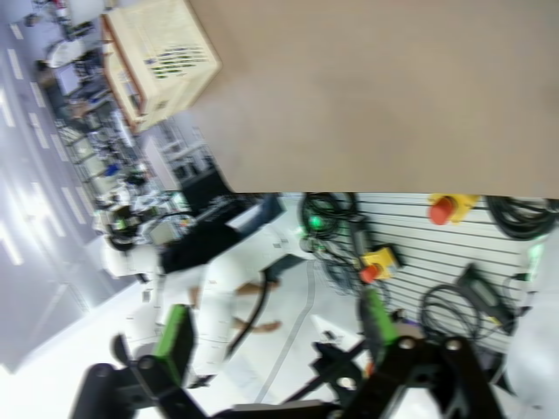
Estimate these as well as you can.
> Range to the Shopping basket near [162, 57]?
2.0 feet
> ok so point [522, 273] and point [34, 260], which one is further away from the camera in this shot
point [34, 260]
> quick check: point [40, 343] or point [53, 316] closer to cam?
point [40, 343]
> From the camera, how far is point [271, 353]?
7.1 feet
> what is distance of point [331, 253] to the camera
3.1 feet
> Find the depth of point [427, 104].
1.1 feet
